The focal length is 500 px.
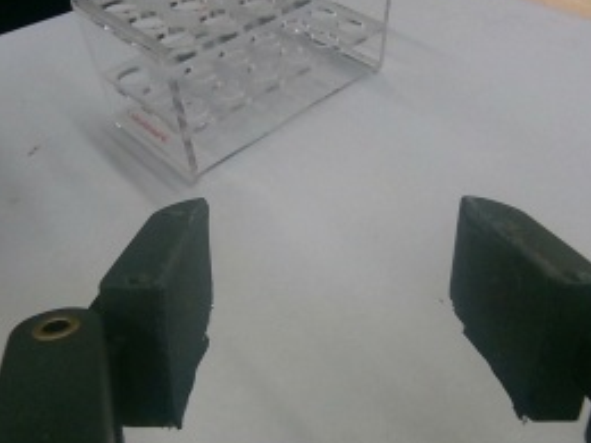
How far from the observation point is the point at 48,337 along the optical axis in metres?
0.07

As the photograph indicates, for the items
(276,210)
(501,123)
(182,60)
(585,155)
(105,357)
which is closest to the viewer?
(105,357)

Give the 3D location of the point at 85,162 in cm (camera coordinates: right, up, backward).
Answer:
(-11.5, 3.2, -27.2)

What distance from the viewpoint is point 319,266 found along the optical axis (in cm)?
21.8

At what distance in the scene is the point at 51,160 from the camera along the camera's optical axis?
0.897ft

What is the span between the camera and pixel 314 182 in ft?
0.84

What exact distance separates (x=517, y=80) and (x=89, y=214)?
26.6 cm

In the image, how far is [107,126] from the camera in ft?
0.96

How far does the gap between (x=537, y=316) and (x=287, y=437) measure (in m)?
0.12

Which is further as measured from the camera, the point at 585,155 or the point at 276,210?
the point at 585,155

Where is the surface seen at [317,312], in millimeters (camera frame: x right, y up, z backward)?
(9, -38, -203)

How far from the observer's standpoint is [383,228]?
0.23 m

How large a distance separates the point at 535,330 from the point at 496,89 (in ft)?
0.88

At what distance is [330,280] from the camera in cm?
21.3

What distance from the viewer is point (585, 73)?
319mm

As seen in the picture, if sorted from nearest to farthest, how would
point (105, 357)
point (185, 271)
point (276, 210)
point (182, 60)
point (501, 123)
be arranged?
point (105, 357) → point (185, 271) → point (182, 60) → point (276, 210) → point (501, 123)

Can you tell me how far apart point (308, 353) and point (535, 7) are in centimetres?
34.1

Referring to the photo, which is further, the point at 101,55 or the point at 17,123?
the point at 17,123

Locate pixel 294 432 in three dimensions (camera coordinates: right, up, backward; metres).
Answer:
(0.000, -0.074, -0.170)

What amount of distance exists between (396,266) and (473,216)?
125 mm

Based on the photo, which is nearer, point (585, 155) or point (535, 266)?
point (535, 266)

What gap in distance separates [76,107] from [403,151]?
0.20m

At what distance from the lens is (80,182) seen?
26.1 centimetres
